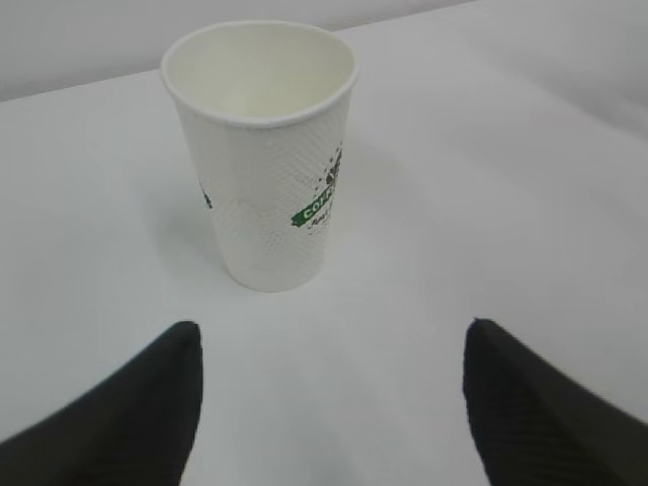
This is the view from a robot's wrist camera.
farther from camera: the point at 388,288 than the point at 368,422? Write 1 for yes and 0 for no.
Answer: 1
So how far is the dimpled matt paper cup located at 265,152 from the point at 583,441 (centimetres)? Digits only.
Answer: 14.1
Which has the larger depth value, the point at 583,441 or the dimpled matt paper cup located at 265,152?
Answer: dimpled matt paper cup located at 265,152
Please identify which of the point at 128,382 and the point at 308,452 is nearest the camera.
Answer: point at 128,382
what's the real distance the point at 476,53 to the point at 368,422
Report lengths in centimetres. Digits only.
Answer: 38.8
